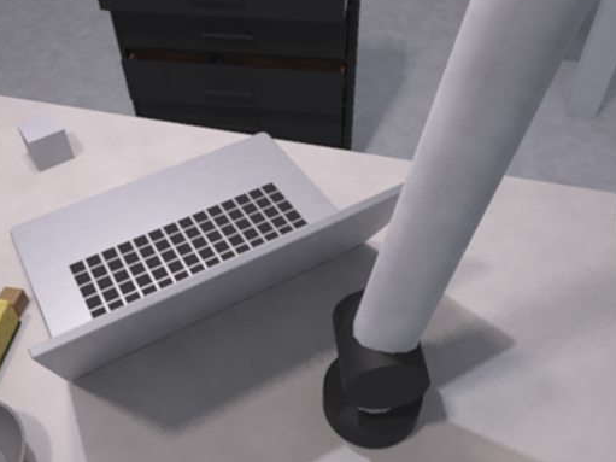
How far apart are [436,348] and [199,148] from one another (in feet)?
1.393

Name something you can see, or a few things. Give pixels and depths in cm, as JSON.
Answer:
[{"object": "laptop", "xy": [177, 243], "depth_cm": 70.6}, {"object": "cube", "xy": [15, 298], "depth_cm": 63.8}]

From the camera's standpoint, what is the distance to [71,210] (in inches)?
29.36

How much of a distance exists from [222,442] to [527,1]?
1.432 ft

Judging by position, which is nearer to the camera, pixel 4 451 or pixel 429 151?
pixel 429 151

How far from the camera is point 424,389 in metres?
0.490

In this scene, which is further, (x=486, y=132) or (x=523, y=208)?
(x=523, y=208)

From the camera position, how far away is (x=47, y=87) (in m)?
2.648

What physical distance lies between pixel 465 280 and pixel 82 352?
1.351 feet

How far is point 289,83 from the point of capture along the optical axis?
186.4 cm

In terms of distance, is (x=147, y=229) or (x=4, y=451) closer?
(x=4, y=451)

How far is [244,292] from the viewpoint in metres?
0.605

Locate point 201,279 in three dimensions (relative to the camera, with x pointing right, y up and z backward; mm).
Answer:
(-75, -34, -431)

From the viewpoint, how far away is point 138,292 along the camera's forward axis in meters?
0.656

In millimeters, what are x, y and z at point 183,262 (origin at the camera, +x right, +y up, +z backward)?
(-139, -35, -687)

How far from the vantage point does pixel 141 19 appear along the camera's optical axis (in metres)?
1.830

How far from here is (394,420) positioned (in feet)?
1.741

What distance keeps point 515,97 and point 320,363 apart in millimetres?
370
